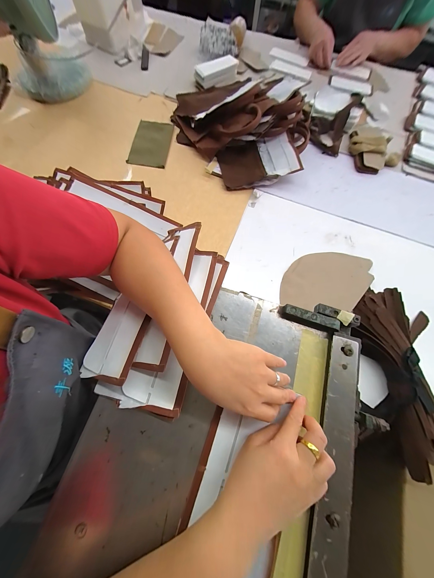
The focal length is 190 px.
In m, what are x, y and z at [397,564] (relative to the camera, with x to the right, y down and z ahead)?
(0.302, 0.460, 0.315)

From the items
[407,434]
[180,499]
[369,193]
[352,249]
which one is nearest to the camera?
[180,499]

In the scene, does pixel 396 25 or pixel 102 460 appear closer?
pixel 102 460

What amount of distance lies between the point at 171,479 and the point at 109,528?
0.106 m

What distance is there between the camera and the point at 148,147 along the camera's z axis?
56.3cm

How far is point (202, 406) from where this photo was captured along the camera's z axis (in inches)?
9.52

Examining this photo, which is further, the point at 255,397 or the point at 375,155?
the point at 375,155

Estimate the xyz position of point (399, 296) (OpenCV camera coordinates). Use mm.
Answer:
(420, 17, 433)

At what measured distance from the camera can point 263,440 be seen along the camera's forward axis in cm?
20.7

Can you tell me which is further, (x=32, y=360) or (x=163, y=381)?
(x=163, y=381)

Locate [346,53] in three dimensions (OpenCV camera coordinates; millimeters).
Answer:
(430, -783, 625)

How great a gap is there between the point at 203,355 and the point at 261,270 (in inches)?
12.45

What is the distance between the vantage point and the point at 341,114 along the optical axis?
1.802 feet

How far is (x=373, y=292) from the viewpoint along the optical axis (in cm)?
43.0

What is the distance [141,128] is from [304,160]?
1.669ft

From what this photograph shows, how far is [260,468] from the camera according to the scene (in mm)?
183

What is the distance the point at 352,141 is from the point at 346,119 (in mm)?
65

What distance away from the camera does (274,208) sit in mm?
508

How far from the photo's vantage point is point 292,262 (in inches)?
17.96

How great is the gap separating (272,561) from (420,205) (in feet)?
2.651

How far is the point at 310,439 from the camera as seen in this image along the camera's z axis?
0.194 m

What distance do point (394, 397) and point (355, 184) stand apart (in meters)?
0.544

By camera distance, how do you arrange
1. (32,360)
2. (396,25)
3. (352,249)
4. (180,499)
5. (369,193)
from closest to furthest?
(32,360), (180,499), (352,249), (369,193), (396,25)
